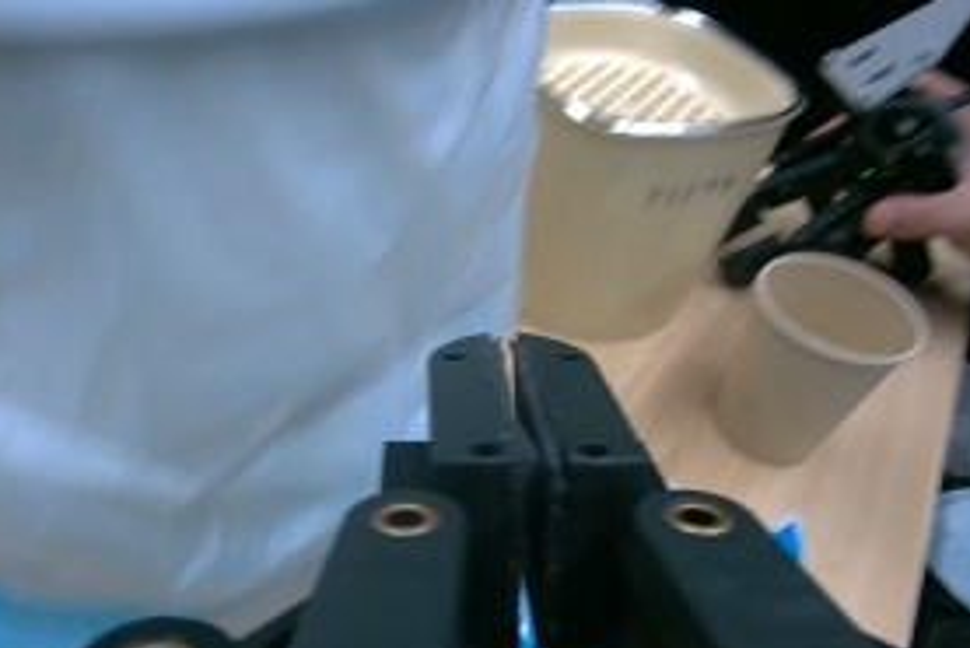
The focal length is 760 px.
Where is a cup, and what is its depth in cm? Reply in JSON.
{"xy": [810, 306], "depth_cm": 37.7}
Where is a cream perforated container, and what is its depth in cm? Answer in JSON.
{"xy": [646, 215], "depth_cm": 36.2}
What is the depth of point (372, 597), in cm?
6.5
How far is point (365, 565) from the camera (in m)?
0.069
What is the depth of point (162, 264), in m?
0.100
